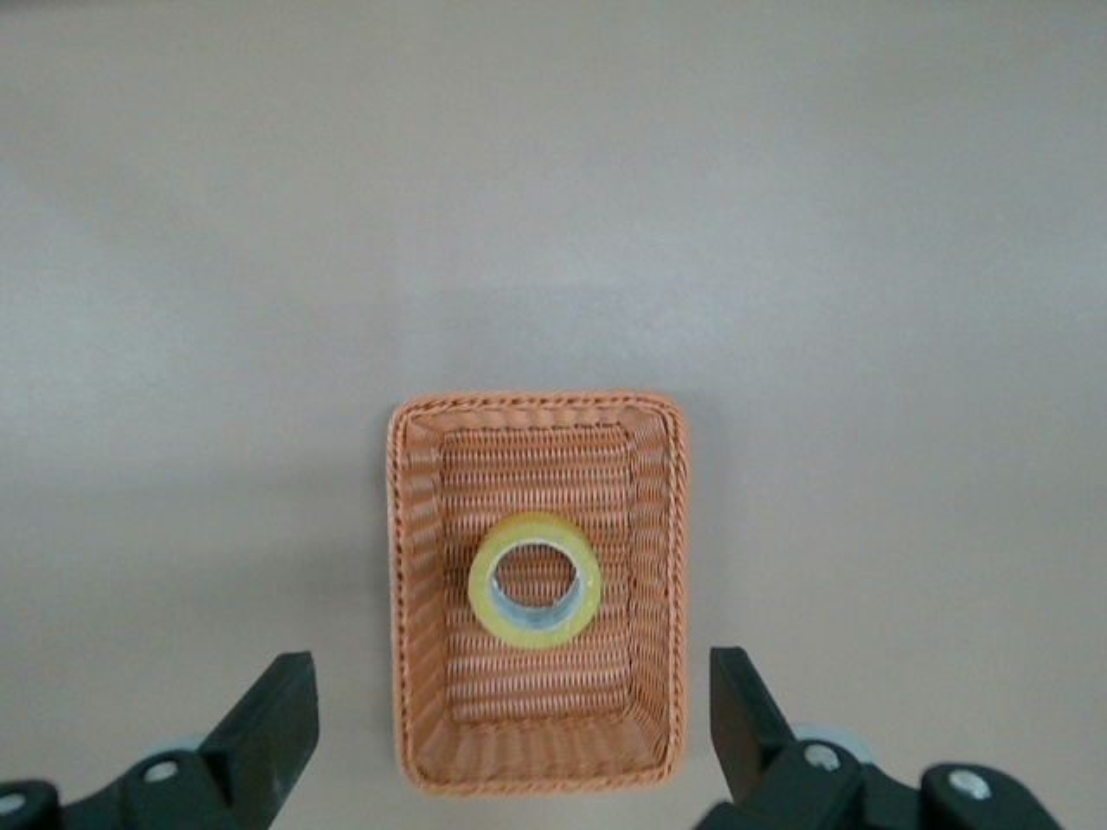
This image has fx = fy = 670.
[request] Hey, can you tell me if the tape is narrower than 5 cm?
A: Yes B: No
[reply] B
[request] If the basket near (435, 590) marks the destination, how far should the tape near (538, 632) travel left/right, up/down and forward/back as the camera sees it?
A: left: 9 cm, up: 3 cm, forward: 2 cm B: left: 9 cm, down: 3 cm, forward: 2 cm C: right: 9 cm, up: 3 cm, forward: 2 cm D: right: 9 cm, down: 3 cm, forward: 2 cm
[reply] A
